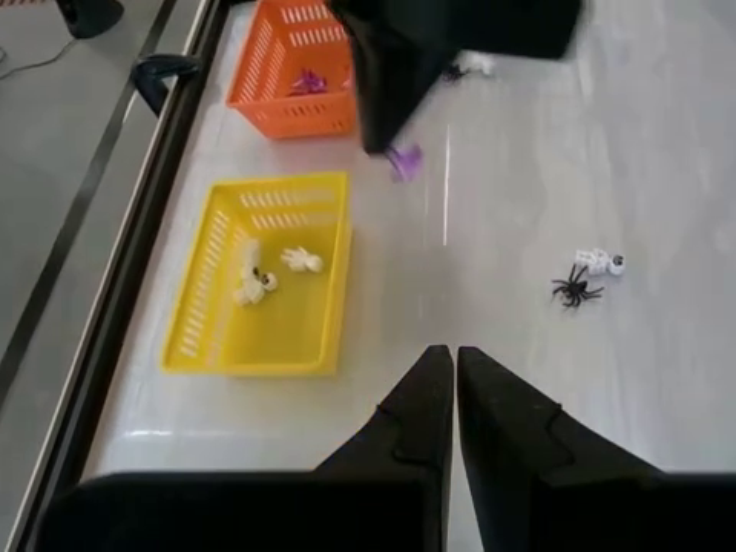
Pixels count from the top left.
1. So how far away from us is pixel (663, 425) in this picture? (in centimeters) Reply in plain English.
Seen from the camera, pixel (663, 425) lies at a depth of 28.6 centimeters.
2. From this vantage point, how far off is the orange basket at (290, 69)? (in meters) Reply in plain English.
From where the picture was taken, the orange basket at (290, 69) is about 0.526 meters away.
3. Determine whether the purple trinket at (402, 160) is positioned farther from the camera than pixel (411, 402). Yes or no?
yes
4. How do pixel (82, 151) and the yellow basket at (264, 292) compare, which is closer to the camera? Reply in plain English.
For pixel (82, 151) versus the yellow basket at (264, 292), closer to the camera is the yellow basket at (264, 292).
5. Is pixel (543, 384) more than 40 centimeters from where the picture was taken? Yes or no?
no
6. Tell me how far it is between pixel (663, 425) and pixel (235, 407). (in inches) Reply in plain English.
The Euclidean distance from pixel (663, 425) to pixel (235, 407) measures 11.3 inches.
